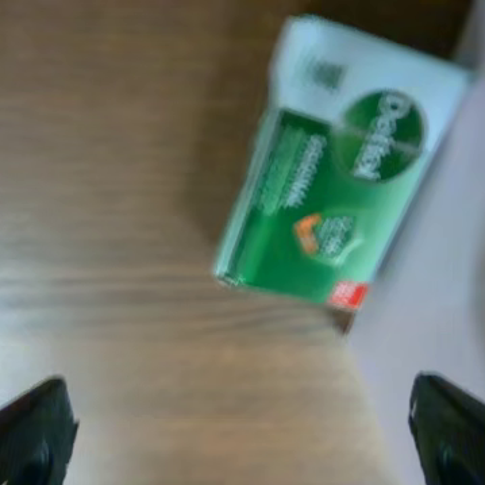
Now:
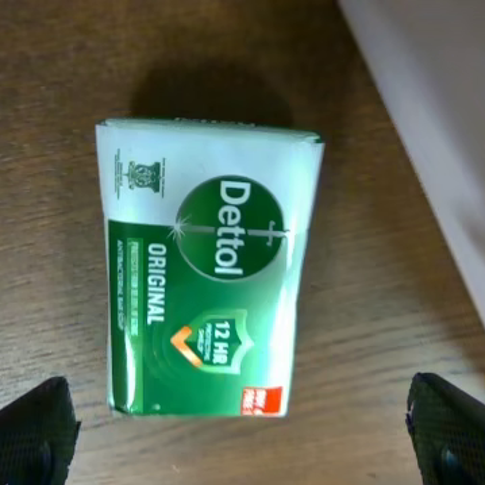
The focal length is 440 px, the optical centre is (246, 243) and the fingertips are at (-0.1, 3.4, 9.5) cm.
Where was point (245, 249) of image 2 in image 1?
[387, 157]
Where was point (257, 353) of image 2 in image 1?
[365, 250]
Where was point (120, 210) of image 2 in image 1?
[295, 98]
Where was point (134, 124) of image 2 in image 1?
[333, 26]
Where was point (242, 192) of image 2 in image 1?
[400, 107]
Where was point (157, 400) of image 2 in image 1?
[267, 275]
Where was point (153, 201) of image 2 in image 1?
[325, 97]
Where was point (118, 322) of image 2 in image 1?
[260, 198]
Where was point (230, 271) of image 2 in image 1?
[369, 173]
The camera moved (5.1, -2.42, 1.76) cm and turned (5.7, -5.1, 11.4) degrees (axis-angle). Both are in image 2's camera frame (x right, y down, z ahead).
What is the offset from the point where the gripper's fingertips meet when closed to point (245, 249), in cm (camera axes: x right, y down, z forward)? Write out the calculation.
Same point in image 1: (387, 157)
Lens distortion: small
Without the rotation = (387, 157) rotated by (-5.7, 5.1, -11.4) degrees = (412, 169)
Disparity in x = 412 - 245 = 167 px
Pixels from centre = 412 - 246 = 166 px
Depth = (focal length * move right - pixels from centre * move ahead) / disparity = (440 * 5.1 - 166 * 1.76) / 167 = (2244 - 292.16) / 167 = 1951.84 / 167 = 11.7 cm
Right of the camera = (x - centre x) * depth / focal length = (245 - 246) * 11.7 / 440 = 0.0 cm
Down from the camera = (y - centre y) * depth / focal length = (249 - 243) * 11.7 / 440 = 0.2 cm
Offset = (right, down, depth) - fingertips = (0.0, 0.2, 11.7) - (-0.1, 3.4, 9.5) = (0.1, -3.2, 2.2) cm
Is that point where the fingertips would close? no
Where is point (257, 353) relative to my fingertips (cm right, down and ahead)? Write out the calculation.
Same point in image 1: (365, 250)
Lens distortion: small
Without the rotation = (365, 250) rotated by (-5.7, 5.1, -11.4) degrees = (412, 266)
Disparity in x = 412 - 257 = 155 px
Pixels from centre = 412 - 246 = 166 px
Depth = (focal length * move right - pixels from centre * move ahead) / disparity = (440 * 5.1 - 166 * 1.76) / 155 = (2244 - 292.16) / 155 = 1951.84 / 155 = 12.6 cm
Right of the camera = (x - centre x) * depth / focal length = (257 - 246) * 12.6 / 440 = 0.3 cm
Down from the camera = (y - centre y) * depth / focal length = (353 - 243) * 12.6 / 440 = 3.1 cm
Offset = (right, down, depth) - fingertips = (0.3, 3.1, 12.6) - (-0.1, 3.4, 9.5) = (0.4, -0.3, 3.1) cm
Is that point where the fingertips would close? no
